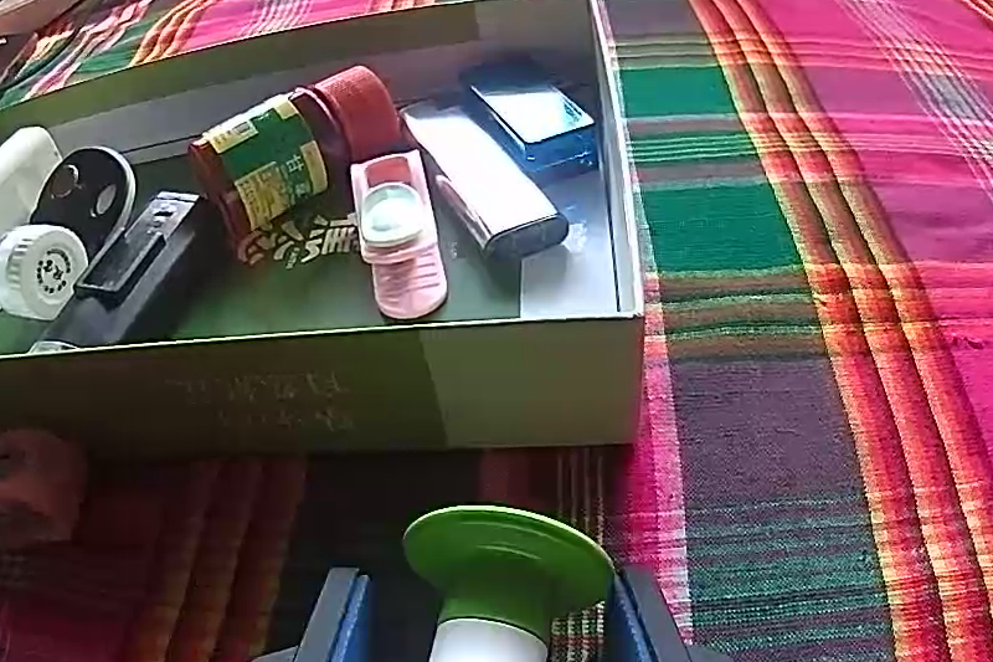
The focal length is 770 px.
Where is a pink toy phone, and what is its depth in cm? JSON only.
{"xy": [394, 201], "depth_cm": 17.2}
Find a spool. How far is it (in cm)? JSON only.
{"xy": [510, 571], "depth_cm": 11.0}
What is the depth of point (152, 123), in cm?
25.2
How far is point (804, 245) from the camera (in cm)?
17.9
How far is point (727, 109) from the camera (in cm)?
22.6
